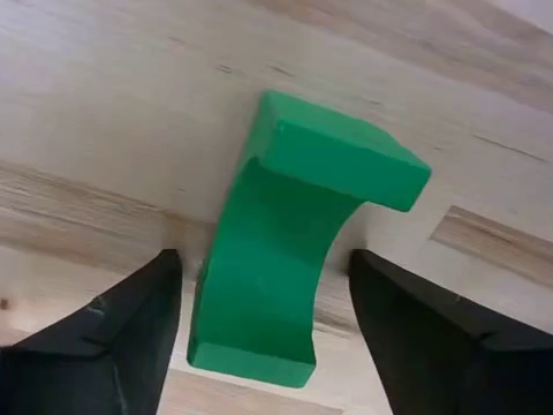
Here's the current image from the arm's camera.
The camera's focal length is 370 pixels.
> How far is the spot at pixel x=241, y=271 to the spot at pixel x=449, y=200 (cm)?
5.7
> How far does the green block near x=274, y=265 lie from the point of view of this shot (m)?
0.086
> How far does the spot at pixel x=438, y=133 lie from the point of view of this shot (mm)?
91
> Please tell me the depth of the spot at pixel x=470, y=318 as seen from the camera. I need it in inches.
2.8
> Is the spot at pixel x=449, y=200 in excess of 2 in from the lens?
yes
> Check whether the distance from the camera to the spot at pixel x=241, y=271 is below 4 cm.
no
